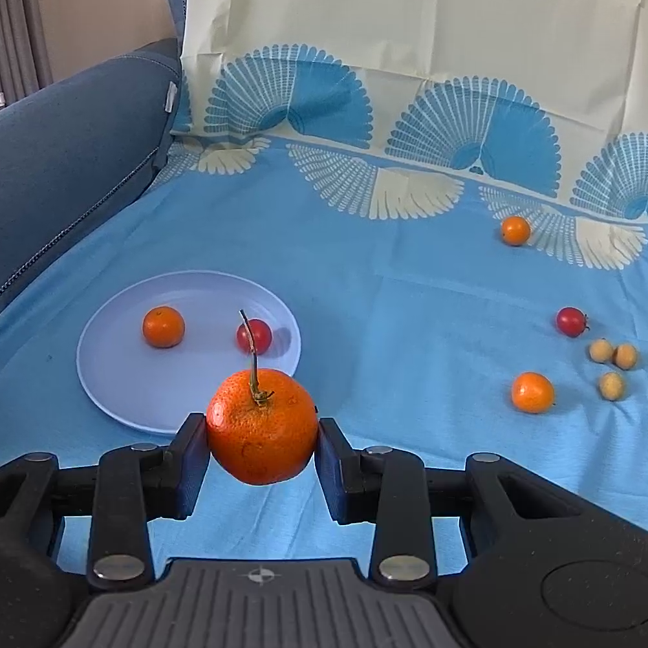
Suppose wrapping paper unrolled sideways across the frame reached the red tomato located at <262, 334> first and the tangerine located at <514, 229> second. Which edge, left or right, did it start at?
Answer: Left
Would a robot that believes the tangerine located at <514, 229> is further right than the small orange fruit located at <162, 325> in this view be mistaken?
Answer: No
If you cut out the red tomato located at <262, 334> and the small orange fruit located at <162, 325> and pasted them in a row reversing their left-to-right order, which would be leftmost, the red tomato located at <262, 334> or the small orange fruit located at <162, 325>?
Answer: The red tomato
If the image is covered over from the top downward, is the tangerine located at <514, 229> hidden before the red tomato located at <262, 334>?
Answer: Yes
